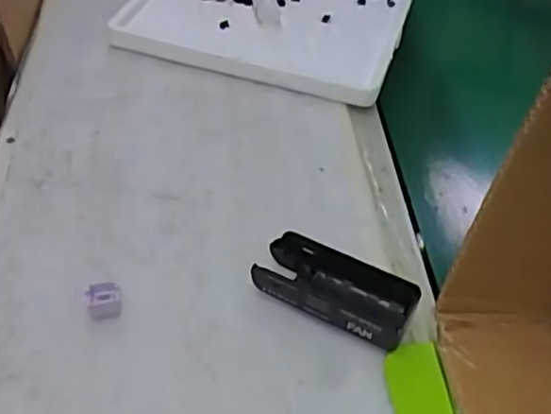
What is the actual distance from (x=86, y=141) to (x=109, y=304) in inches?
6.95

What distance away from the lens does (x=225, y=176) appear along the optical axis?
0.538 m

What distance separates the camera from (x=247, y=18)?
70.0 centimetres

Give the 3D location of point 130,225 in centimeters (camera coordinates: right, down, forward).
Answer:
(-10.9, 1.4, 50.2)

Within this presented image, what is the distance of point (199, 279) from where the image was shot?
46.5cm

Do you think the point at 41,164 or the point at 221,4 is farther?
the point at 221,4

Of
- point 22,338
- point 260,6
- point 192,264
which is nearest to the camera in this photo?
point 22,338

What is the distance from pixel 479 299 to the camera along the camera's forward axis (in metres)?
0.424

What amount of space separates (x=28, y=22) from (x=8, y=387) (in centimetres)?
44.0

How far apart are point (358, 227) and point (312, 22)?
29.8 centimetres

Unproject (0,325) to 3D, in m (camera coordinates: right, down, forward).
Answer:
(-0.178, 0.077, 0.430)

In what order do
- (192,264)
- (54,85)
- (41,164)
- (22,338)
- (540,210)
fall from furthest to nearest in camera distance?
1. (54,85)
2. (41,164)
3. (192,264)
4. (22,338)
5. (540,210)

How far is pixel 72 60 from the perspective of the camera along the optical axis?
2.115 feet

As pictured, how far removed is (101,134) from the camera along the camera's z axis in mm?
570

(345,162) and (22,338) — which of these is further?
(345,162)

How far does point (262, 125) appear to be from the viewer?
0.577m

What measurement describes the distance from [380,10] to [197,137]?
30.0 cm

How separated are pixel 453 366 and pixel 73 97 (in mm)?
394

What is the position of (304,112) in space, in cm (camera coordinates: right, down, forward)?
(2.6, -8.7, 60.8)

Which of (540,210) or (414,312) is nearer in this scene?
(540,210)

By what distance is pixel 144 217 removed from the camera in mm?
508

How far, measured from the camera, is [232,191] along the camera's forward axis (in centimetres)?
53.0

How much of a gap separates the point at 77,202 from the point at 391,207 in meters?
0.251
